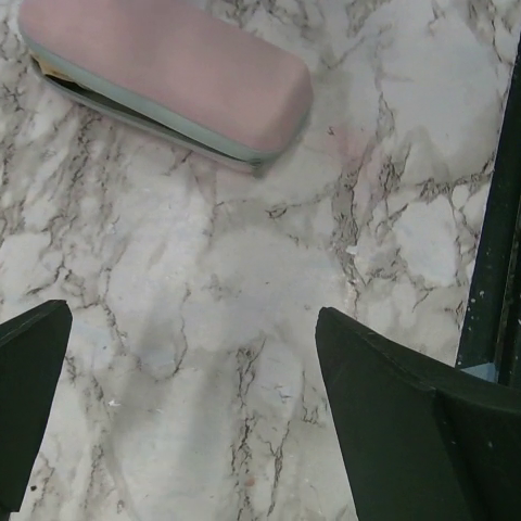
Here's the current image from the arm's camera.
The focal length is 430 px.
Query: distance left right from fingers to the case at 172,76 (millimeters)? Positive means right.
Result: -13
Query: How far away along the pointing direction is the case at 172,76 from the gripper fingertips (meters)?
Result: 0.147
